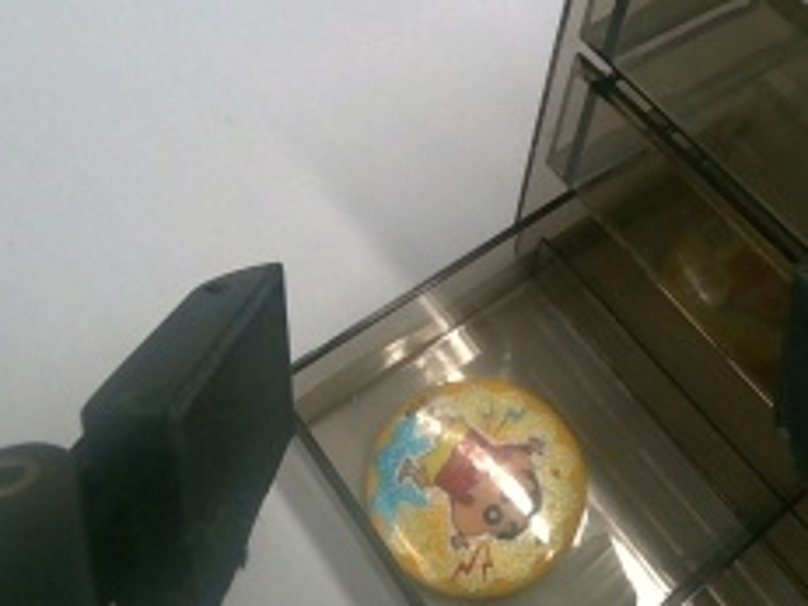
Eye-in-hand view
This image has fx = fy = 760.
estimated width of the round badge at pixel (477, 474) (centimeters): 4.1
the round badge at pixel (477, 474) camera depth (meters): 0.150
